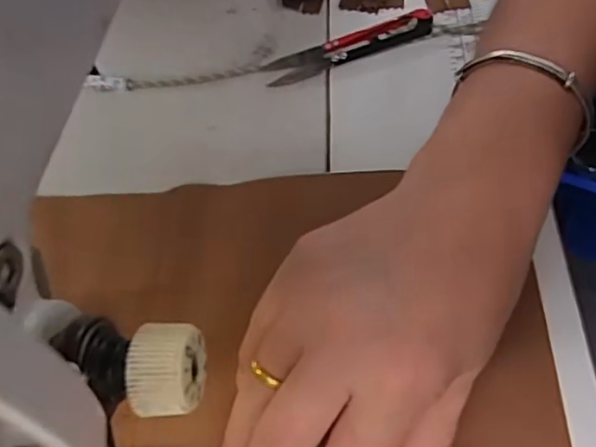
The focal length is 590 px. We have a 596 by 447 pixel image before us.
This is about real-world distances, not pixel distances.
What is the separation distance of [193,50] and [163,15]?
27 millimetres

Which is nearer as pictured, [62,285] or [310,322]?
[310,322]

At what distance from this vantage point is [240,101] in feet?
1.154

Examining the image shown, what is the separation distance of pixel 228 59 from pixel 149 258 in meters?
0.134

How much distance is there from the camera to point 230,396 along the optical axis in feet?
0.830

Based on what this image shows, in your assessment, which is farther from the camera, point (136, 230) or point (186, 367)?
point (136, 230)

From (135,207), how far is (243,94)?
92mm

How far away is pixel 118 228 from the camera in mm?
312

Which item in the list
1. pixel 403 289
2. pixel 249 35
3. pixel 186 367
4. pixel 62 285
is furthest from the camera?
pixel 249 35

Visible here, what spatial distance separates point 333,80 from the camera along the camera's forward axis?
35.3 cm

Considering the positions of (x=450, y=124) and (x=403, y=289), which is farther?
(x=450, y=124)

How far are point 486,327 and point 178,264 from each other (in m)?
0.156

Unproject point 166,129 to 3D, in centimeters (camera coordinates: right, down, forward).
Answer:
(-7.5, -5.5, 35.4)

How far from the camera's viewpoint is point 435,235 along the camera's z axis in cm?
20.3

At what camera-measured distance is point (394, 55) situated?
1.168ft

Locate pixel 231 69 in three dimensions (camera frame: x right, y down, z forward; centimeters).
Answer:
(-3.9, -9.3, 36.4)

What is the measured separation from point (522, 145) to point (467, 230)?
45 mm

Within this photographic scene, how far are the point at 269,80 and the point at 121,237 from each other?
5.03 inches

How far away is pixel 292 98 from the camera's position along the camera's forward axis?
353 millimetres

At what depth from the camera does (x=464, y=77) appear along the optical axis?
0.259 m

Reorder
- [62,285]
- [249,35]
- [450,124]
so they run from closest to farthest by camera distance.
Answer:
[450,124] → [62,285] → [249,35]

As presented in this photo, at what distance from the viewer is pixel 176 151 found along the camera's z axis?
348 millimetres

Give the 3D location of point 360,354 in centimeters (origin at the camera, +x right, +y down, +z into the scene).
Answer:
(1.9, 4.0, 18.0)
